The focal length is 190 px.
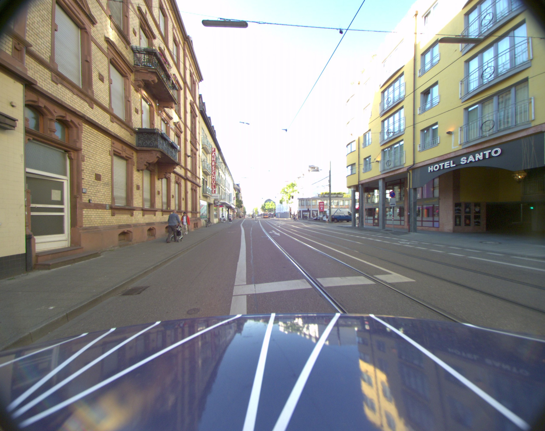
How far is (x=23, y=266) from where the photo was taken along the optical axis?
14.5ft

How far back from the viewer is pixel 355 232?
58.5ft

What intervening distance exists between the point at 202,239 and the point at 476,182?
2098 cm

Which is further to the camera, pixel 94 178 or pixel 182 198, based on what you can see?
pixel 182 198

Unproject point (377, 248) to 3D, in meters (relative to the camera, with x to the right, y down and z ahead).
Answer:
(5.10, 1.50, 9.38)

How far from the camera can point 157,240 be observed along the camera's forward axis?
11168 millimetres

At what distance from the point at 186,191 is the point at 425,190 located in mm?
20950

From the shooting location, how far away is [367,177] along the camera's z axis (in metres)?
20.2

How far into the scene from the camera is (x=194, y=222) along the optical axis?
1811cm

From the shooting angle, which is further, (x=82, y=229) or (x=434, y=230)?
(x=434, y=230)

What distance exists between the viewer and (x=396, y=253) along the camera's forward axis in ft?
26.4

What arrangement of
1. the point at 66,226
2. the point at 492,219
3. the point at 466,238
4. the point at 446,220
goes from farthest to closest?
the point at 492,219 > the point at 446,220 > the point at 466,238 > the point at 66,226

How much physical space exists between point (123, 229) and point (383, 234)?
17716mm

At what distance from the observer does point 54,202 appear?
5.63 m

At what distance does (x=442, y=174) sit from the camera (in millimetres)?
12540

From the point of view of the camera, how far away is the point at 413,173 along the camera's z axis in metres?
14.8

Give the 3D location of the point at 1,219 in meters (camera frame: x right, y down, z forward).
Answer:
(-5.80, 0.03, 4.08)

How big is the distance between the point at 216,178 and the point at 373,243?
2575 cm

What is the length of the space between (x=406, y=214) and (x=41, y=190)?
2387 centimetres

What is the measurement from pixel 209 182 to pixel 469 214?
88.7ft

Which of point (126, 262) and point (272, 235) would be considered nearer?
point (126, 262)

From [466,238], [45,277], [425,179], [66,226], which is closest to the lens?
[45,277]

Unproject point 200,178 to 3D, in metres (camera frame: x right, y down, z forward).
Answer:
(-8.30, -4.42, 21.76)
